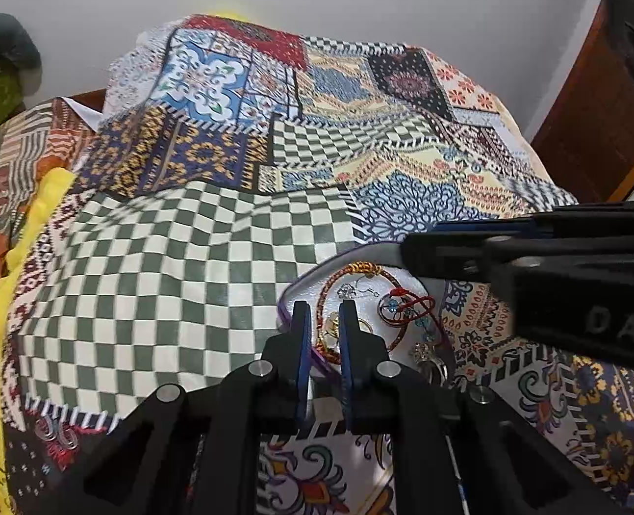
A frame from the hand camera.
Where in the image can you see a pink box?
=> pink box not found
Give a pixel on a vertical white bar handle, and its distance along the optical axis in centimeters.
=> no vertical white bar handle in this image
Kindly provide the distance between the point at 197,37 and the patchwork bedspread at 209,252. Report lengths in centimeters. Number only.
=> 35.3
